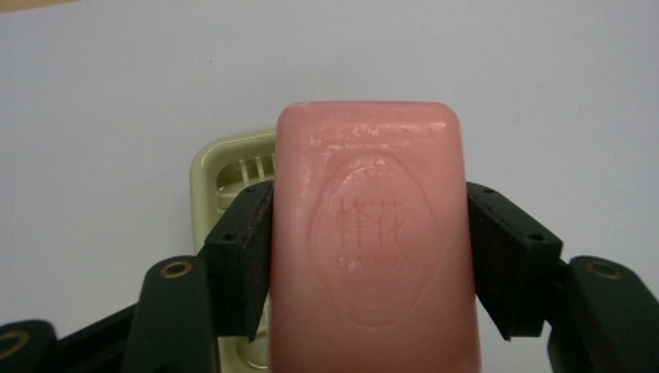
From the camera, how far is the point at (x=55, y=313), in inches? Round it. Digits only.
7
How far does the point at (x=42, y=271) lie from the point of view of this shot, in inches? Round it. Digits only.
7
In the actual world, the point at (x=80, y=184) is how far from the point at (x=296, y=347), in inches? Round it. Digits only.
7
Estimate depth: the point at (x=249, y=149). Answer in inches. Round it. Digits only.
7
nearer the camera? the point at (x=80, y=184) or the point at (x=296, y=347)
point at (x=296, y=347)
Which is further into the scene, the point at (x=271, y=173) or the point at (x=216, y=289)?
point at (x=271, y=173)
